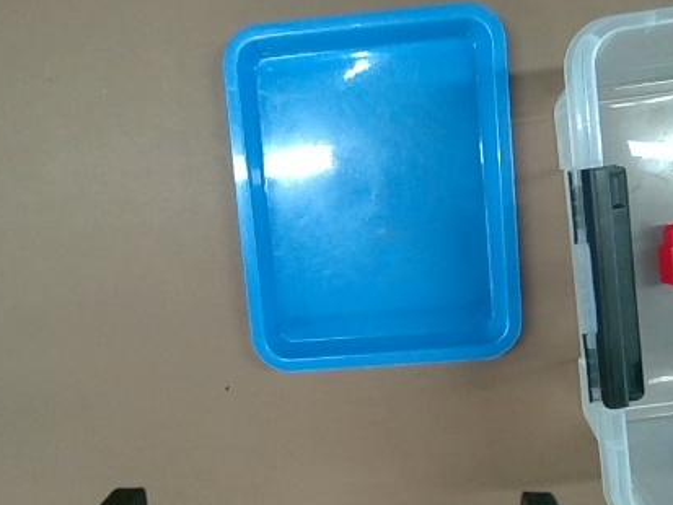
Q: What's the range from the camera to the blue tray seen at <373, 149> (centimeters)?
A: 61.9 cm
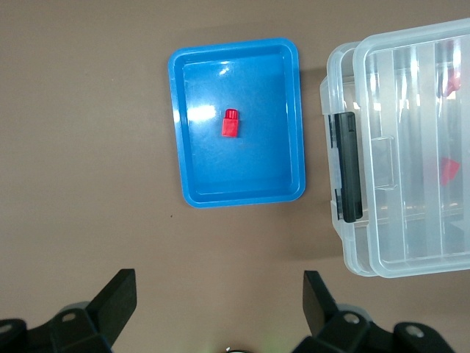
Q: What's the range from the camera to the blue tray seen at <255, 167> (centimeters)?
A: 62.9 cm
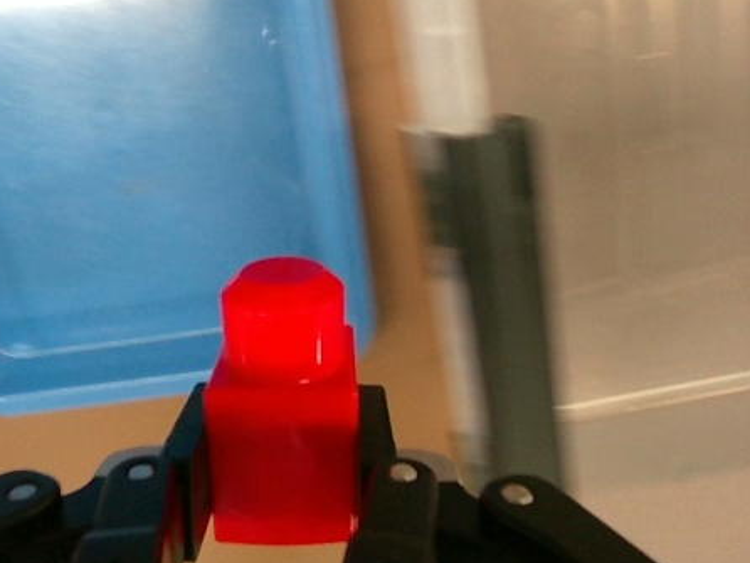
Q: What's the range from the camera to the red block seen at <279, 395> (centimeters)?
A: 13.2 cm
